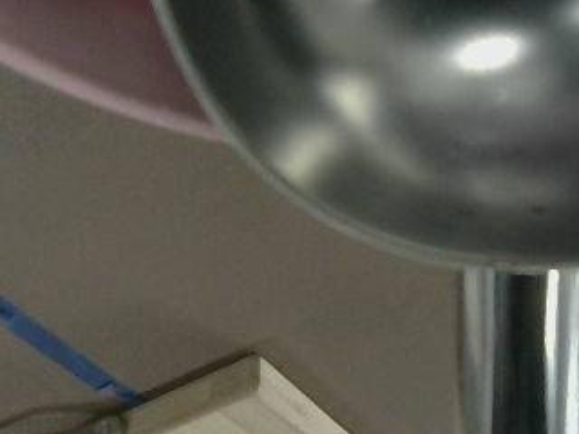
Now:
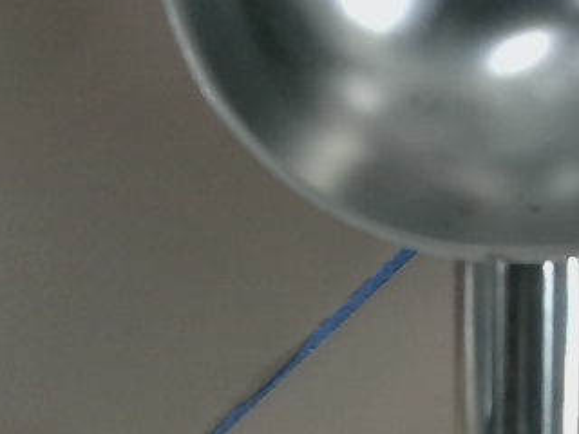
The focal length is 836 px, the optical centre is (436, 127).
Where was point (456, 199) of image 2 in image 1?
moved
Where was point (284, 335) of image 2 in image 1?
out of view
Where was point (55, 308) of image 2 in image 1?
hidden
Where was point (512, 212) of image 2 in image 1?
moved
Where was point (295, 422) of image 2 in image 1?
out of view
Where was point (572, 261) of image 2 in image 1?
on the gripper
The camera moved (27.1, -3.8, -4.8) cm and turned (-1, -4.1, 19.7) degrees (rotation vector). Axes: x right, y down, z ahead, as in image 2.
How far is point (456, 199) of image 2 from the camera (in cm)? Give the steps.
Match in image 1: it moved, so can't triangulate
Depth ≈ 11.8 cm
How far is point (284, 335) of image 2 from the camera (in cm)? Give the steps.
Match in image 1: out of view, so can't triangulate
Depth ≈ 44.9 cm
